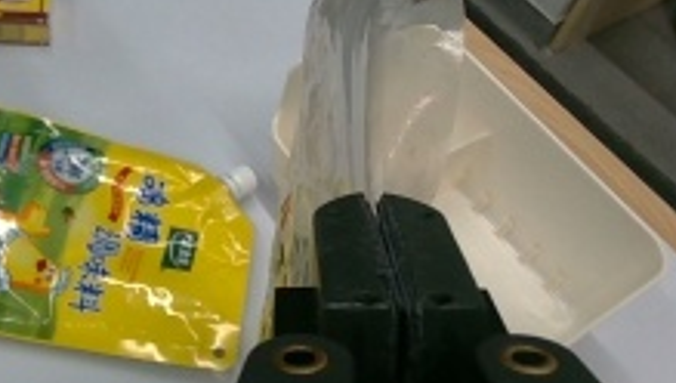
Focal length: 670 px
1. What distance is the point at (526, 118) from the camera at? Use centimetres. Format: JSON
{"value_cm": 44.5}
2. What is the distance between the point at (495, 1) and the point at (646, 35), measured point to point? Use centimetres. Format: JSON
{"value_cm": 45.1}
3. Roughly how much farther back than the point at (10, 100) is the point at (495, 1)? Use centimetres. Format: JSON
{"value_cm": 128.6}
